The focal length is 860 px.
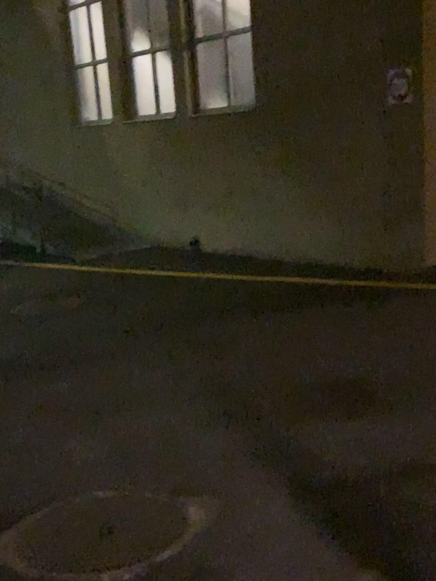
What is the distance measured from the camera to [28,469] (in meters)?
4.17

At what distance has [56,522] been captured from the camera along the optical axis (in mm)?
3513

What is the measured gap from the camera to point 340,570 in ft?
9.68

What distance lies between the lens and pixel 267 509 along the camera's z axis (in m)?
3.49

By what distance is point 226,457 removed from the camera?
13.5ft

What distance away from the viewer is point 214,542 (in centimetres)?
322

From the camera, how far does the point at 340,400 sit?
4.96 m
